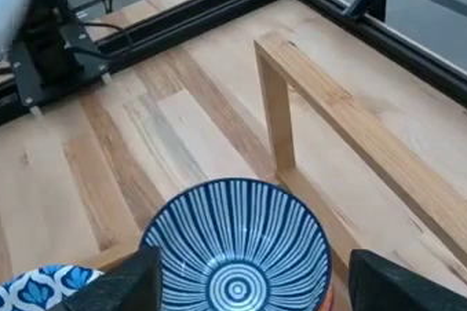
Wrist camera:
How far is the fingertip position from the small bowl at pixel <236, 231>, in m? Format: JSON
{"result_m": 0.222}
